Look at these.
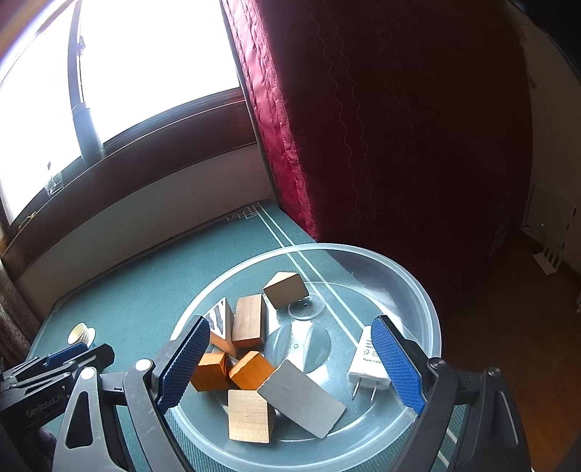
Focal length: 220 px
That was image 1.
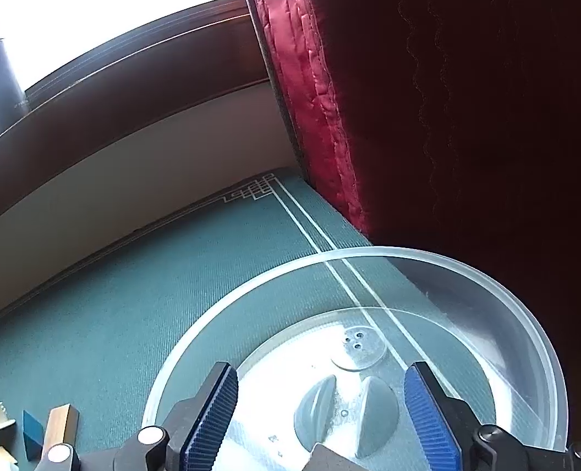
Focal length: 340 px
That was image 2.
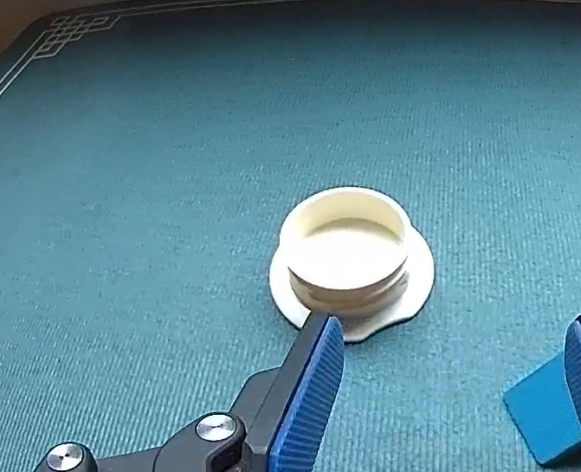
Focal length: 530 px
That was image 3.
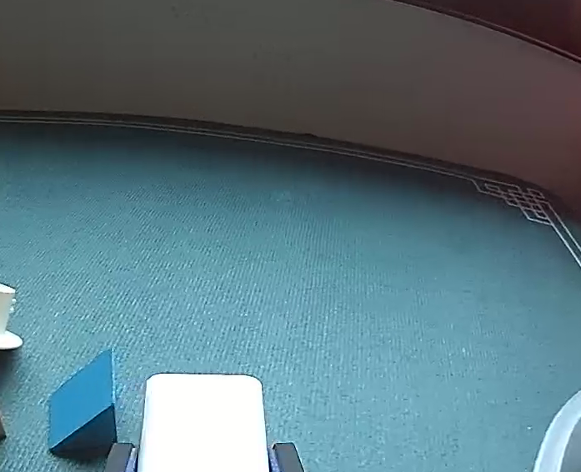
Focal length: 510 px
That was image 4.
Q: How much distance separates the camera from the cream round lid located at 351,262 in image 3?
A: roughly 19.9 cm
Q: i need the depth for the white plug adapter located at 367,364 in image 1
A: roughly 13.2 cm
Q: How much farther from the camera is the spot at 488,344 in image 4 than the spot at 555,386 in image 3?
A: 11.8 cm
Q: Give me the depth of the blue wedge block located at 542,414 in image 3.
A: roughly 15.2 cm
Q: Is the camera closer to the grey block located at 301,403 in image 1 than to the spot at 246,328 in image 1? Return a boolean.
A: true
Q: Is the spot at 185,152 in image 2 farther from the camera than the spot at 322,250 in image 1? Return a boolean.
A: true
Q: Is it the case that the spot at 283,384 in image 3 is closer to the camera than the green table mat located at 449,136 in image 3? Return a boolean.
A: true
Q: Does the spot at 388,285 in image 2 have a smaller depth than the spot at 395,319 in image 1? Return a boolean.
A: false
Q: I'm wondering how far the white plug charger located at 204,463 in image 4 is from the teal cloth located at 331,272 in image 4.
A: roughly 20.7 cm
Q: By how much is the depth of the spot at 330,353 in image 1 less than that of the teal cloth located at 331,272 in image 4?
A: 13.0 cm
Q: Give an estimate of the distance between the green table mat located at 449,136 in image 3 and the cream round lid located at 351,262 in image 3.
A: roughly 10.4 cm
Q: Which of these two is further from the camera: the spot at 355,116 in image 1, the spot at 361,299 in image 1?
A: the spot at 355,116 in image 1
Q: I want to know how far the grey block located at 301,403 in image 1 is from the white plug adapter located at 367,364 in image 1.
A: roughly 5.1 cm
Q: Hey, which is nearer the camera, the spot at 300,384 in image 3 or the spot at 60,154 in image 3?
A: the spot at 300,384 in image 3
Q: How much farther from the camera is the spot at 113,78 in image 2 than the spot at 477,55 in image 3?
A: 9.4 cm
